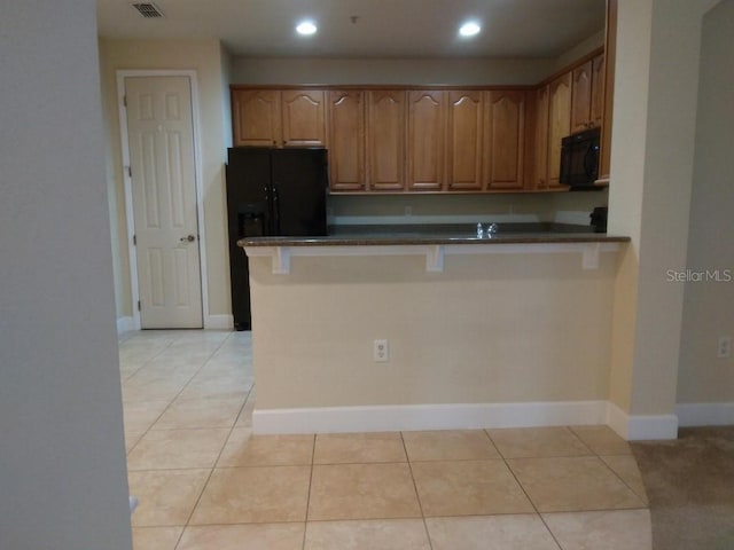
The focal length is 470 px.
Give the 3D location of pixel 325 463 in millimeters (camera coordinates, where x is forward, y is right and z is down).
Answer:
(2225, -198, 890)

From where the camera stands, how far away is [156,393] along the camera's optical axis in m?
3.12

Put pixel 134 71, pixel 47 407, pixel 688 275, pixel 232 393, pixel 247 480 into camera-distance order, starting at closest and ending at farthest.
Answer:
pixel 47 407 → pixel 247 480 → pixel 688 275 → pixel 232 393 → pixel 134 71

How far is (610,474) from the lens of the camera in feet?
6.91

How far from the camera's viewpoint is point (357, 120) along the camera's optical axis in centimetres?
488

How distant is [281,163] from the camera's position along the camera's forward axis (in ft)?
14.6

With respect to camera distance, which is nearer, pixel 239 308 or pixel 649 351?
pixel 649 351

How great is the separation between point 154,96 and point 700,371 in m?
4.86

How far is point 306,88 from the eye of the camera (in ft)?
15.7

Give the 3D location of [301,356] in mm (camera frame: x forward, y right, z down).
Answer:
(2479, -347, 431)

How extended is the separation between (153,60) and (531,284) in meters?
4.06

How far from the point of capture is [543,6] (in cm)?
371

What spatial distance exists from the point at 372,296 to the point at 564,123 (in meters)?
3.00

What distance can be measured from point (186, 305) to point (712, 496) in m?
4.35

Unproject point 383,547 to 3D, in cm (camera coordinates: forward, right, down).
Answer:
(167, 6, 96)

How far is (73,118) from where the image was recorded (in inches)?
28.1

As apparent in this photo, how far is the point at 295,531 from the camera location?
1757 millimetres

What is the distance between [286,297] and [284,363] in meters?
0.35

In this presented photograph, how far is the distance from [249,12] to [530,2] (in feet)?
7.23

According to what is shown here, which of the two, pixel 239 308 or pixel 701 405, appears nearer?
pixel 701 405

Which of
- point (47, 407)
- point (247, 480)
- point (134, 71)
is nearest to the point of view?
point (47, 407)

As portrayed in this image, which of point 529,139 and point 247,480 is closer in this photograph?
point 247,480

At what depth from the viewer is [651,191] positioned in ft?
7.50
